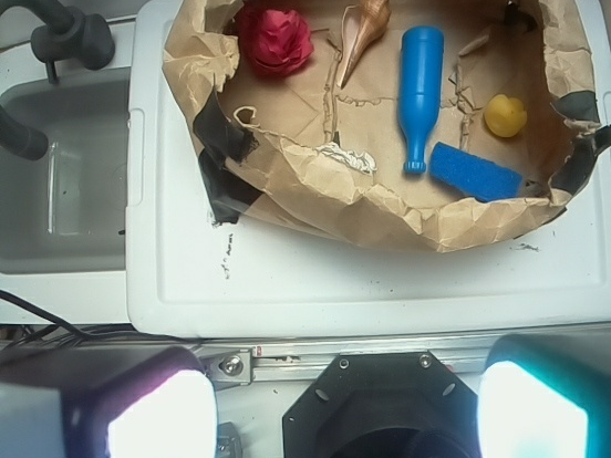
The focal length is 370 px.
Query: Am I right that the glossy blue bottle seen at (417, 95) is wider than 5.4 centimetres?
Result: No
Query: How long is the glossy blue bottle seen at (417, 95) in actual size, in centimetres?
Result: 11.7
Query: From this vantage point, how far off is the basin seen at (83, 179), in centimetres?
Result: 32.9
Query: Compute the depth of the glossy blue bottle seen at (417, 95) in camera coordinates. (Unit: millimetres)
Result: 290
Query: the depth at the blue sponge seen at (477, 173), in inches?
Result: 11.0
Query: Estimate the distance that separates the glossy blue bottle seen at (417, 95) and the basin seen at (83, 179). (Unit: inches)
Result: 12.2
